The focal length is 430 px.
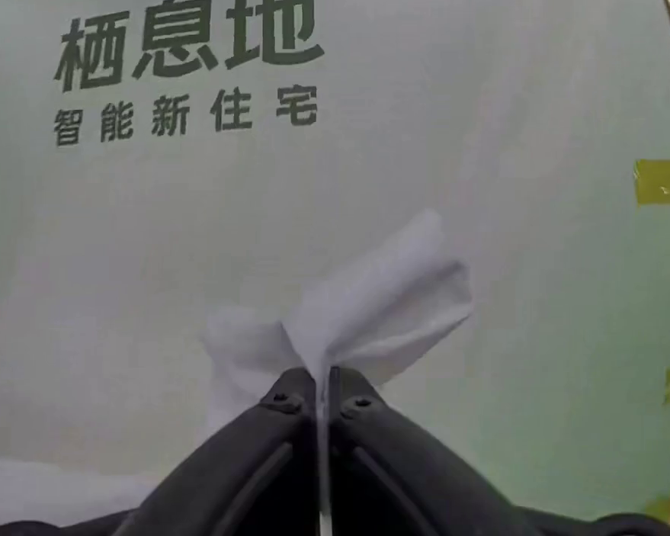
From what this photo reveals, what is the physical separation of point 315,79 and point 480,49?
16.8cm

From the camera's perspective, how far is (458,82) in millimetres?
377

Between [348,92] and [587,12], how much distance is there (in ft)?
0.934

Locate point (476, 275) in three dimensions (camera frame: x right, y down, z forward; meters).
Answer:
(0.132, 0.010, 0.395)

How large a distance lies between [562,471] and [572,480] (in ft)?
0.072

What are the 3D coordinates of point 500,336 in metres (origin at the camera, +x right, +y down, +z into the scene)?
(0.158, 0.070, 0.399)

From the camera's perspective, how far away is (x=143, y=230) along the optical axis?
405mm

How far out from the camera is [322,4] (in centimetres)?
37.5

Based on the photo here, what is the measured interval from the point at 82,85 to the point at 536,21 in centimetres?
49.7

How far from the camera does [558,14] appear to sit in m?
0.363

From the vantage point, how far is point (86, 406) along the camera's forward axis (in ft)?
1.403

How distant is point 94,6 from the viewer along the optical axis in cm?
38.3

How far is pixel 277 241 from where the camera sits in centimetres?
40.0

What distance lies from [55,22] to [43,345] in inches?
14.99

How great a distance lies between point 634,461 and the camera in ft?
1.332

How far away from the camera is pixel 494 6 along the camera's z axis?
0.367 m

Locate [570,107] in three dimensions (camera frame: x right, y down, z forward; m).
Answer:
(0.240, -0.152, 0.374)

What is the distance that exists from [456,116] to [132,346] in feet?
1.304
